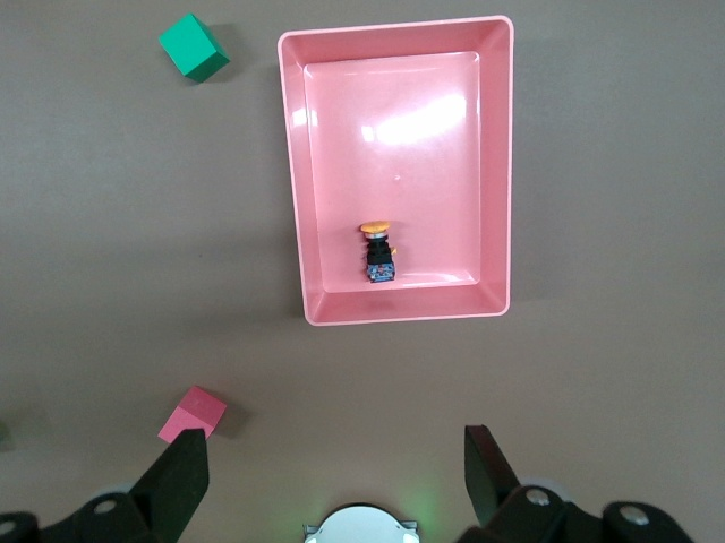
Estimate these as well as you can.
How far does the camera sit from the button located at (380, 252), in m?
0.570 m
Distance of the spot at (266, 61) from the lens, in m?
0.541 m
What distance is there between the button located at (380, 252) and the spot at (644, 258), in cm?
36.2 cm
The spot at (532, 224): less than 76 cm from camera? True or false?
true
